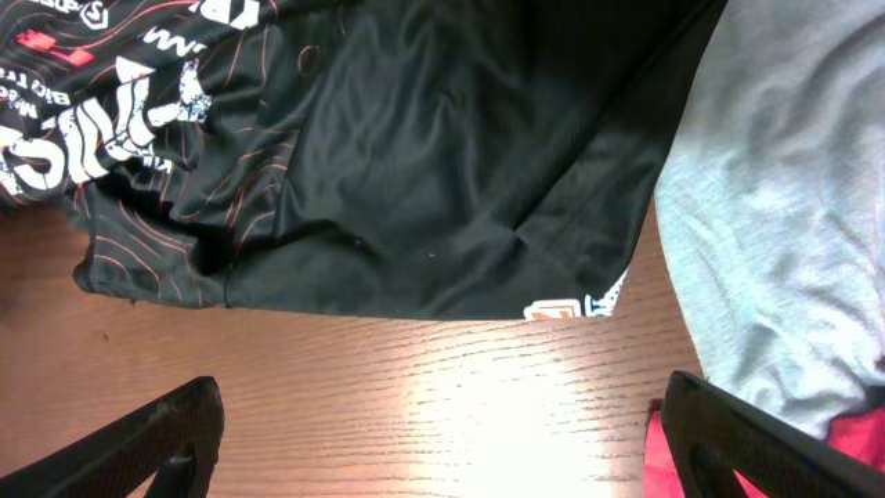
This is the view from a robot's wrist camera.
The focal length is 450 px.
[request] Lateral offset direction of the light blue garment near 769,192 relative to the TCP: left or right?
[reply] right
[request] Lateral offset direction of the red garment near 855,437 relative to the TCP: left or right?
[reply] right
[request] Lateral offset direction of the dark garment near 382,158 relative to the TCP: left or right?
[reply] left
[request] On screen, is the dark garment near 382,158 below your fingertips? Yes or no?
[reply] no
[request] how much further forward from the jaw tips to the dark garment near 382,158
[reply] about 15.6 cm
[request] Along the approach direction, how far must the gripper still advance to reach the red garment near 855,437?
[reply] about 5.8 cm
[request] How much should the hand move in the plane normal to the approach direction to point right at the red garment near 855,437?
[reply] right: 16.4 cm and down: 7.0 cm
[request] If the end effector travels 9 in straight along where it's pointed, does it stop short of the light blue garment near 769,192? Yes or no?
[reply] no
